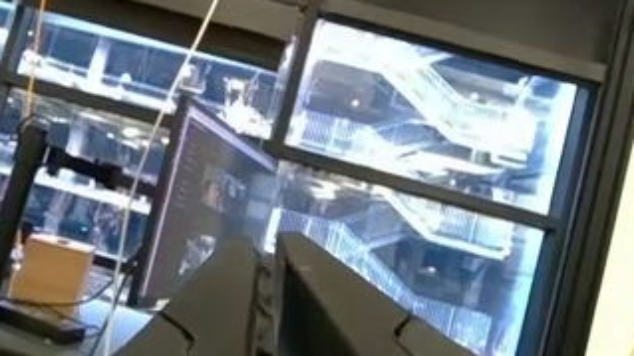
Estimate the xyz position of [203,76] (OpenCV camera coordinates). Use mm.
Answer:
(-602, -533, 3330)

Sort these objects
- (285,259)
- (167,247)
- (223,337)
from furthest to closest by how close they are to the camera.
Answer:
(167,247) → (285,259) → (223,337)

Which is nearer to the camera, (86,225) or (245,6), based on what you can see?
(86,225)

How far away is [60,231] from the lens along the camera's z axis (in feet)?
4.75

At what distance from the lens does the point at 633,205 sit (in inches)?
131.88

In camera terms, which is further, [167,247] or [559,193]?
[559,193]

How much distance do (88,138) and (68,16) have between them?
0.65 meters

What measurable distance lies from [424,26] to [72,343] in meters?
2.60

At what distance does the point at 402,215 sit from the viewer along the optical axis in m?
3.51

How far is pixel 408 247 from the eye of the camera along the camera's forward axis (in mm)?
3517

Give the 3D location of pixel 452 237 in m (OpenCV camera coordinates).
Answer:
(0.685, 0.310, 3.553)

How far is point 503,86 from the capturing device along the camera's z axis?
3561 millimetres

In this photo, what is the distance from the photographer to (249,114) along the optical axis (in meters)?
3.37

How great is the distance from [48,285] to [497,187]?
2.70m

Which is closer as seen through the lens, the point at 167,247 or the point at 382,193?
the point at 167,247

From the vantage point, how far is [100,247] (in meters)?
1.46

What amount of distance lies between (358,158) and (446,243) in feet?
2.10

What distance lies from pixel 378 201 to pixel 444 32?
3.023 feet

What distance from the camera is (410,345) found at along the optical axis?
70 millimetres

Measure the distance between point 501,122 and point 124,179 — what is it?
8.601ft

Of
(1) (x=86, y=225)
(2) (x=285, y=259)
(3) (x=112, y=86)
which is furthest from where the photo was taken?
(3) (x=112, y=86)

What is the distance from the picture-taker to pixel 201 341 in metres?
0.07

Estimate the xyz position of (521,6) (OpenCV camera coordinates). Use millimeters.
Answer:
(1012, -867, 3431)
